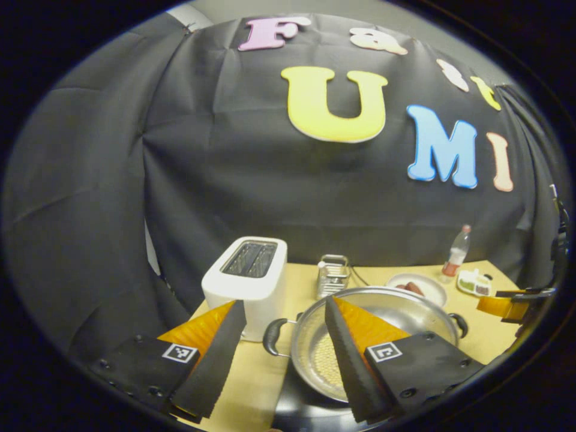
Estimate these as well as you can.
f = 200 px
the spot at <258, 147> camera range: 54.3 cm
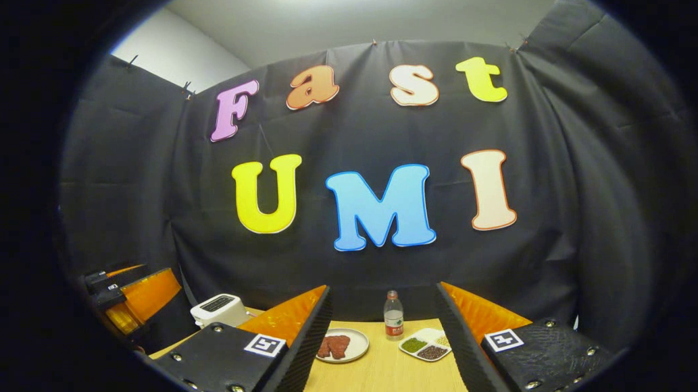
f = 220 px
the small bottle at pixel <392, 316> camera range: 56.2 cm
